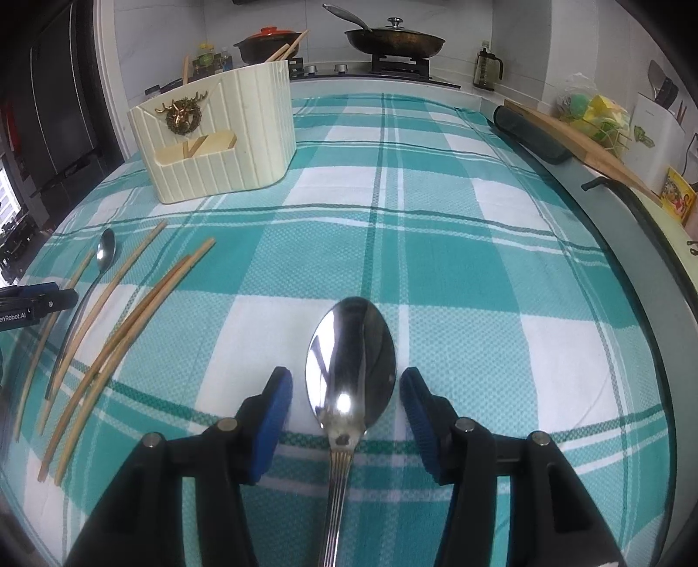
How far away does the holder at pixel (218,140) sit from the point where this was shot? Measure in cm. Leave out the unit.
18.7
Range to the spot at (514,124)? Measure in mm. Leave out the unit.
318
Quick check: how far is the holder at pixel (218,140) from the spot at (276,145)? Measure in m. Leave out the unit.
0.055
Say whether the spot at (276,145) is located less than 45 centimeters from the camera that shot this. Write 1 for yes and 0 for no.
1
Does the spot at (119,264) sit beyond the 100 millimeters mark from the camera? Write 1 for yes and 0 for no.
1
